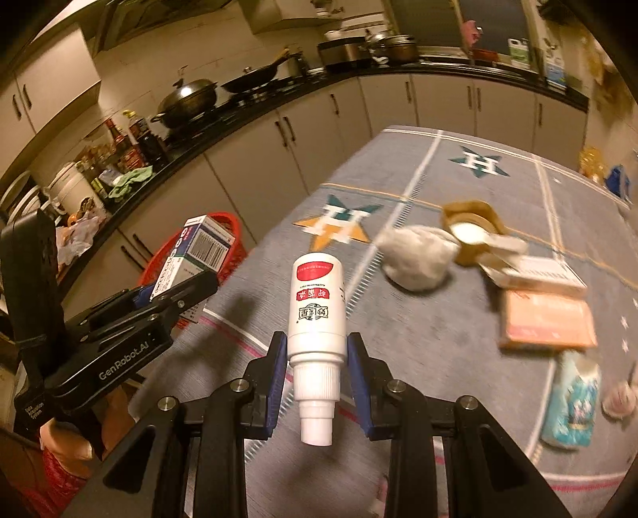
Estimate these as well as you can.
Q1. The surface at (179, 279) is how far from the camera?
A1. Depth: 156 millimeters.

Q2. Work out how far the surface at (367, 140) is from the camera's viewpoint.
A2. Around 1453 millimeters.

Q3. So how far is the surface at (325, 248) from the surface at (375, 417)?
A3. It comes to 213 millimeters.

